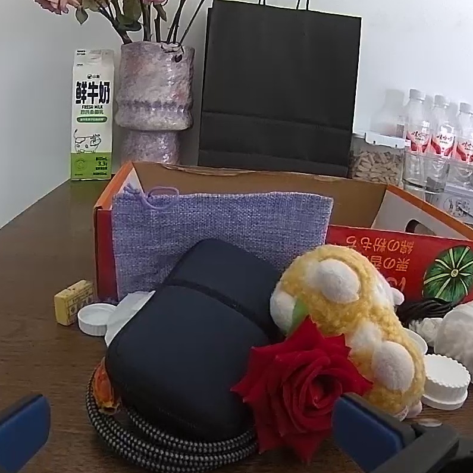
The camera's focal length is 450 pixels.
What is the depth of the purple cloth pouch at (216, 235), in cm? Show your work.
Actual size ≈ 14.0 cm
Edge pixels: (113, 244), (326, 226)
Size in pixels = sqrt((326 - 113)^2 + (244 - 226)^2) = 214 px
Distance = focal length * actual size / size in pixels = 450 * 14.0 / 214 = 29.4 cm
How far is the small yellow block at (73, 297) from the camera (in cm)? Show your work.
Actual size ≈ 3.6 cm
Edge pixels: (55, 320), (87, 280)
Size in pixels = sqrt((87 - 55)^2 + (320 - 280)^2) = 51 px
Distance = focal length * actual size / size in pixels = 450 * 3.6 / 51 = 31.8 cm
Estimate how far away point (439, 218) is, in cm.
40.0
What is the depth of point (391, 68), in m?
0.725
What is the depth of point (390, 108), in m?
0.758
